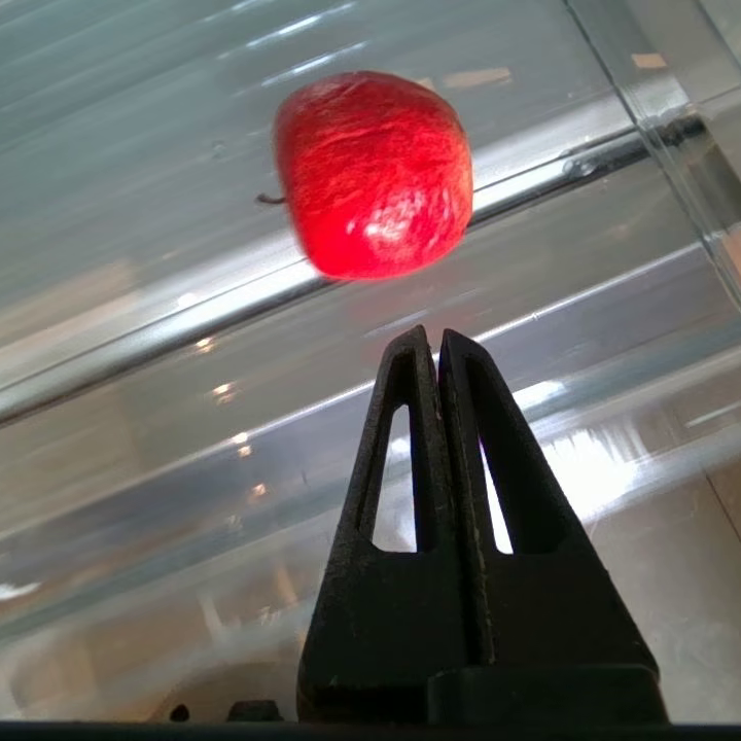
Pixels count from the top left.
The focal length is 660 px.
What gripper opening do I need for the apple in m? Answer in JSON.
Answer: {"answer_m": 0.074}
